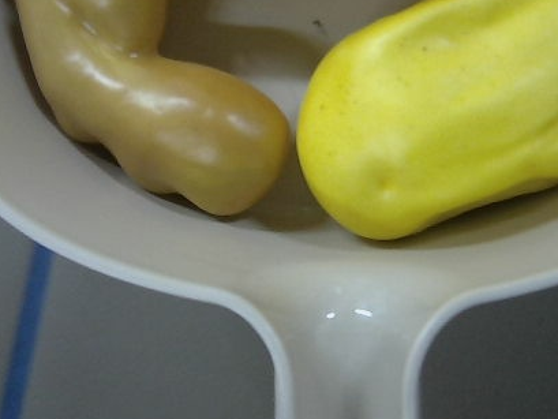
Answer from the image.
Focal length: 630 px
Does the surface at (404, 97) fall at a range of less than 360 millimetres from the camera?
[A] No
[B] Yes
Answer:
B
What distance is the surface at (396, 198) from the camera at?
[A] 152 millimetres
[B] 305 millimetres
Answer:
A
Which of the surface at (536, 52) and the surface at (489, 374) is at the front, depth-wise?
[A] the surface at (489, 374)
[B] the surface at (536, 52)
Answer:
B
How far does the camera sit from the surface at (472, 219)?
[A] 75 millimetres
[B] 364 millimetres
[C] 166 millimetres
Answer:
C
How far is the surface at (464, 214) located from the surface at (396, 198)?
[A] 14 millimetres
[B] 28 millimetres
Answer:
B
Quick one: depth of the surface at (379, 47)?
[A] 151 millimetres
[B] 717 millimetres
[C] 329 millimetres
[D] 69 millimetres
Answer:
A
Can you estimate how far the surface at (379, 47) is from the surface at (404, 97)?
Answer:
14 millimetres
